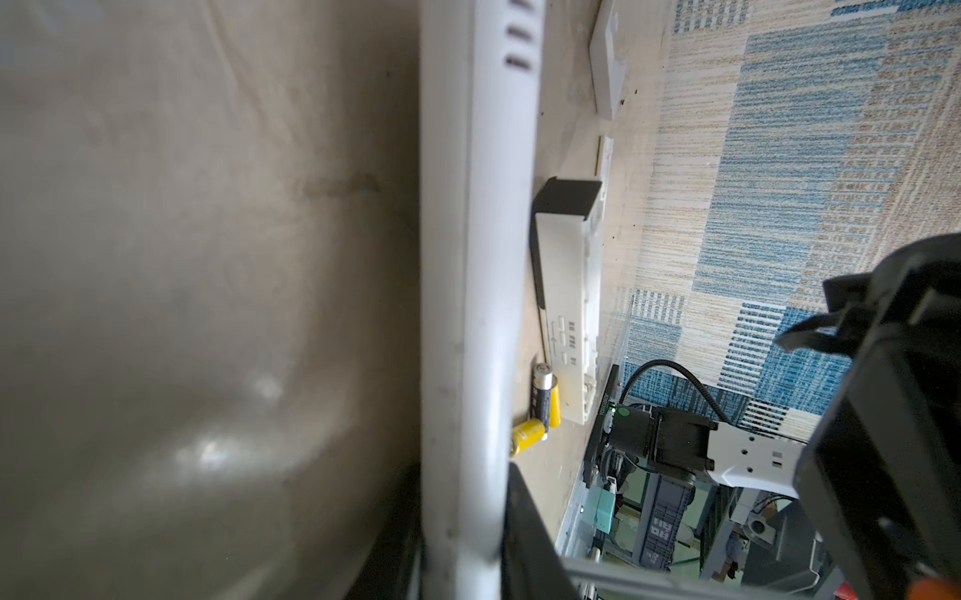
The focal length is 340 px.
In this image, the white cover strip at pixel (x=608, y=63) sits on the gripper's right.
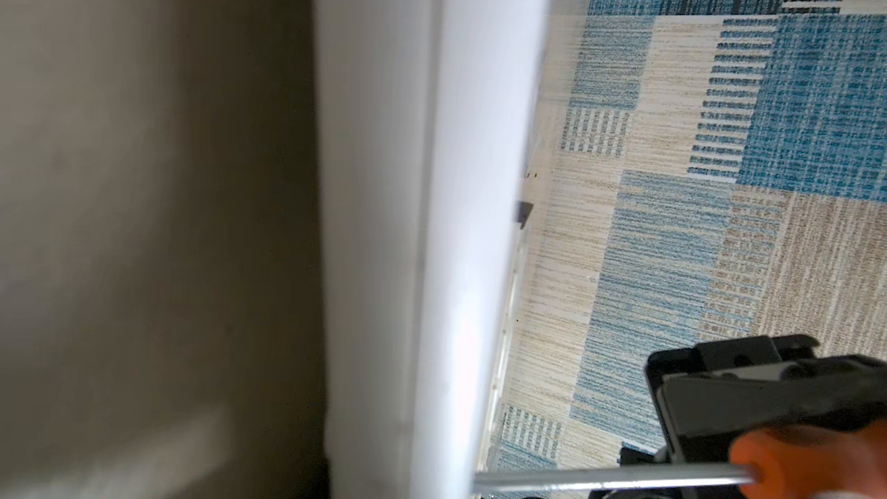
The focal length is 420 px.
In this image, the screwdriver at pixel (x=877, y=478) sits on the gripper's right.
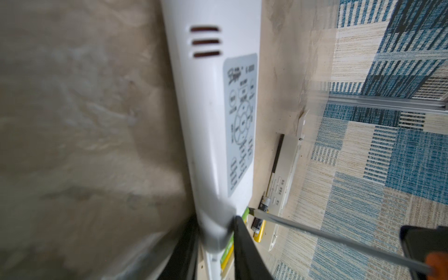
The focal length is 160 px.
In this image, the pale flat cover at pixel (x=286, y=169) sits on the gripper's right.
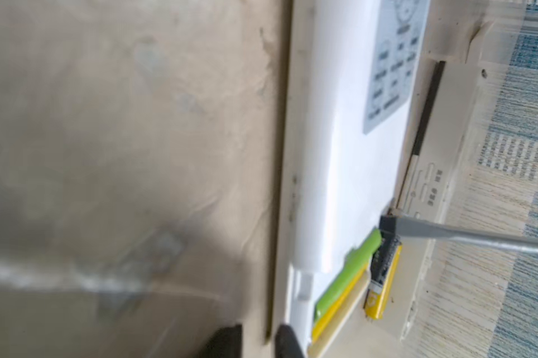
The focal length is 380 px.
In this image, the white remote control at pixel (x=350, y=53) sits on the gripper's right.
